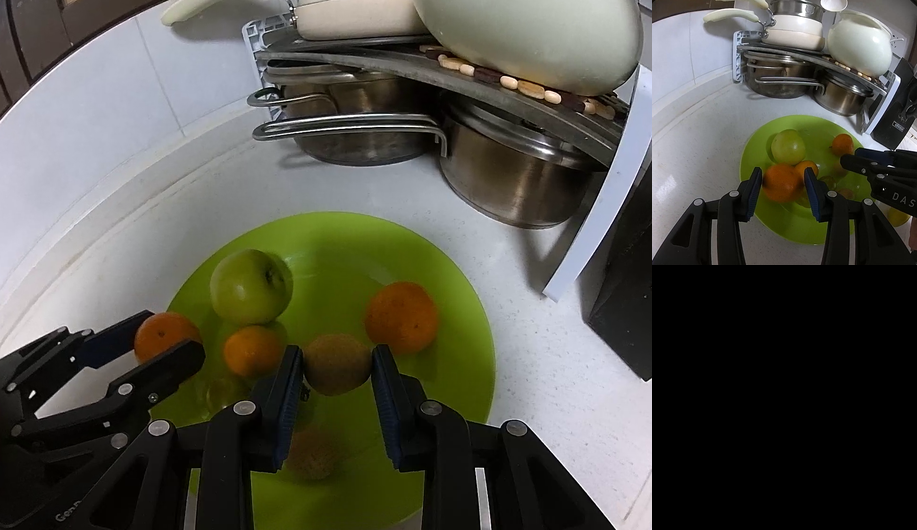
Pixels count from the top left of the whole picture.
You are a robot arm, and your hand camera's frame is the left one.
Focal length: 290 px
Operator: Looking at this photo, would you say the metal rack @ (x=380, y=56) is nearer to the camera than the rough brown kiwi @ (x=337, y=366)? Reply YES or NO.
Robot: NO
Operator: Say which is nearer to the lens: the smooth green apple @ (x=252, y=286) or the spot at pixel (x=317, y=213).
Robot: Looks like the smooth green apple @ (x=252, y=286).
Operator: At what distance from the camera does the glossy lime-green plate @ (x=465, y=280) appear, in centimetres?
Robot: About 16.6 cm from the camera.
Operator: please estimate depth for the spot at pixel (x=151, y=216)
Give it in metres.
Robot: 0.319 m from the camera.
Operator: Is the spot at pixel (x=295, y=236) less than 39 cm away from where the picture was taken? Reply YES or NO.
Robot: YES
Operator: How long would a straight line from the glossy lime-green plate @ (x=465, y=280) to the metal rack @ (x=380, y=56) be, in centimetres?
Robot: Straight line: 16.6 cm.
